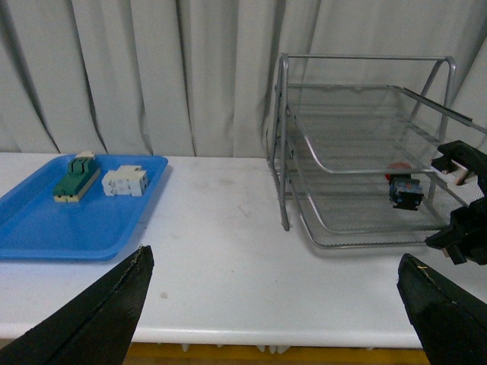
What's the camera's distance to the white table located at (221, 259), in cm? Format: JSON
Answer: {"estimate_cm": 45.7}
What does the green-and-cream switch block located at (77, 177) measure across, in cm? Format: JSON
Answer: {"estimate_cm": 5.3}
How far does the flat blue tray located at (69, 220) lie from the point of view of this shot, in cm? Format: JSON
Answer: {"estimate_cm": 52.9}
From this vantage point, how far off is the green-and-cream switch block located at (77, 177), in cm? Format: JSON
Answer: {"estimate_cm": 58.2}
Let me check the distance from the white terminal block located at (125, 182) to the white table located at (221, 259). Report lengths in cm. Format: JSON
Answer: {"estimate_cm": 24.8}
